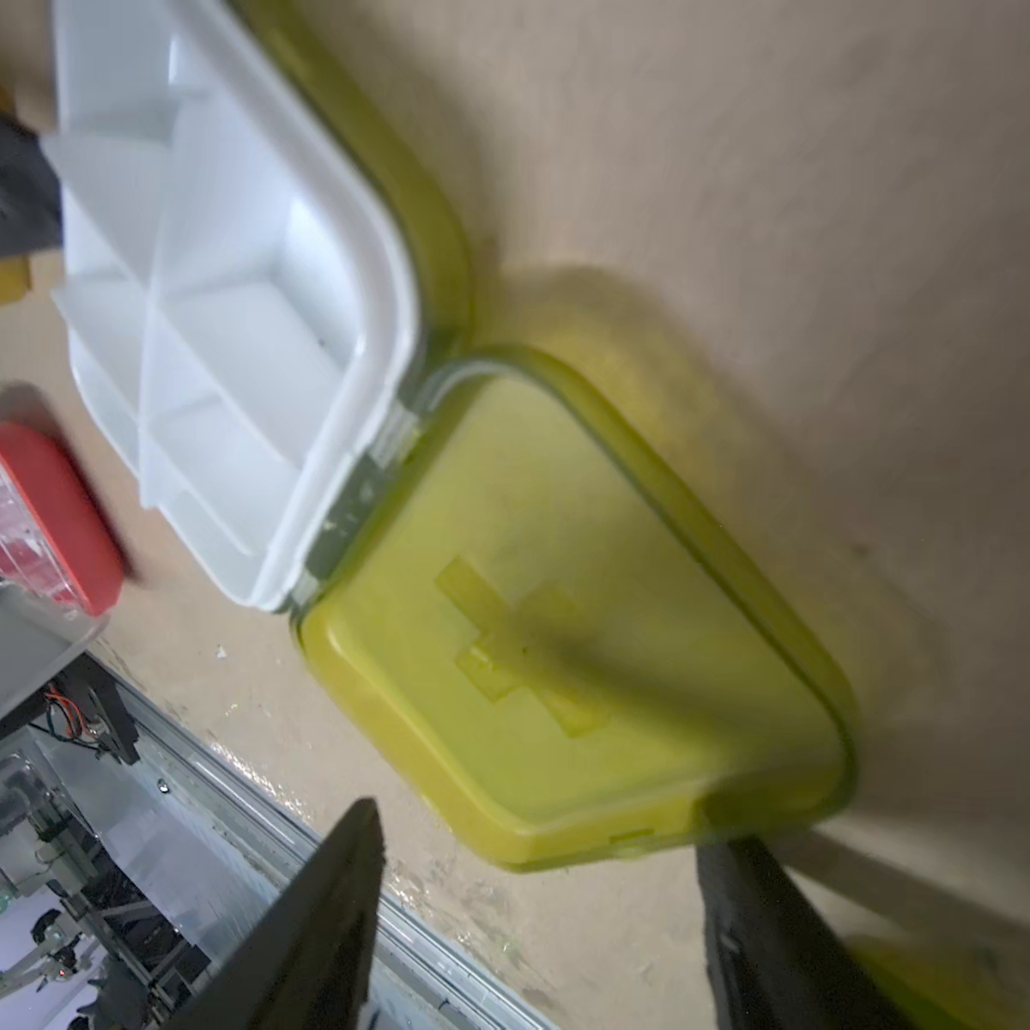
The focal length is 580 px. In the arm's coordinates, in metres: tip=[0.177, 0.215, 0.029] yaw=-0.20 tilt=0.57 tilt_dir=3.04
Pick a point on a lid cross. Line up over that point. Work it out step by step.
Lid cross: at (521, 657)
Spot straight below the gripper: (599, 751)
Offset right in the picture ≈ -0.013 m
Offset up in the picture ≈ 0.022 m
Picture right, in the arm's axes = (cos(yaw), sin(yaw)) = (cos(-0.20), sin(-0.20)) = (0.980, -0.199)
Picture up, in the arm's axes = (-sin(yaw), cos(yaw)) = (0.199, 0.980)
Move = offset right × picture right + offset up × picture up = -0.013 × (0.980, -0.199) + 0.022 × (0.199, 0.980) = (-0.008, 0.024) m
Goal = tip + move = (0.177, 0.215) + (-0.008, 0.024) = (0.169, 0.239) m
Length of the move = √((-0.008)² + 0.024²) = 0.025 m
Lined up before the move (within 0.02 m)? 0.025 ≥ 0.02, so no
